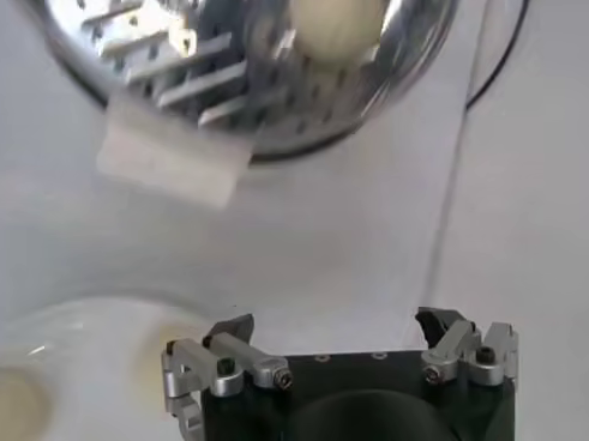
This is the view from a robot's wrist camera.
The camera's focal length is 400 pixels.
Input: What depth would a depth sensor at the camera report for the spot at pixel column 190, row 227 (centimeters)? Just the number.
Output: 43.9
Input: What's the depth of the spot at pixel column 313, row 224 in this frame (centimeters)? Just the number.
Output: 47.8
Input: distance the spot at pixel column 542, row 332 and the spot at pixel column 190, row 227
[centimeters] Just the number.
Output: 52.6
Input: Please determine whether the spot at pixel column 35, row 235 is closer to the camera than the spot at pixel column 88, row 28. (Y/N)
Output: N.
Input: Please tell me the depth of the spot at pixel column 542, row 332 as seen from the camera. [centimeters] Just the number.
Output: 56.5
